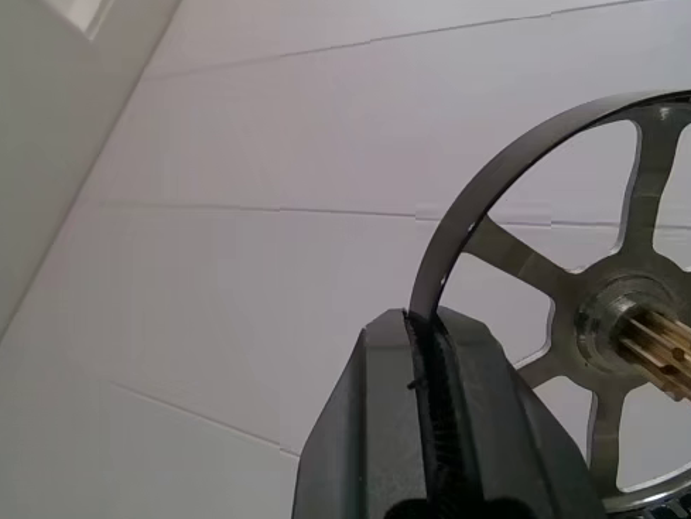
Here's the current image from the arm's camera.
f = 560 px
Query: What depth does the camera see the surface at x=638, y=333 at? I need it in cm. Answer in JSON.
Result: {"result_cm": 10.2}
Query: Does the camera see the surface at x=207, y=415 at a greater distance than the surface at x=503, y=432? Answer in JSON.
Result: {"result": true}
Query: Quick one: depth of the surface at x=392, y=388? I need it in cm. Answer in JSON.
Result: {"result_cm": 7.2}
Query: From where this photo was taken, how far away is the surface at x=597, y=297? I need it in cm. Answer in JSON.
Result: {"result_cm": 10.6}
Query: The surface at x=462, y=398 — depth? I need it in cm. Answer in JSON.
Result: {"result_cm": 7.0}
Query: What depth would a depth sensor at the camera report for the surface at x=671, y=392? I need it in cm. Answer in JSON.
Result: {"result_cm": 9.7}
Query: Please compute the straight-line distance between the surface at x=462, y=398 and the surface at x=597, y=297. I need it in cm. Answer in JSON.
Result: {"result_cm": 5.0}
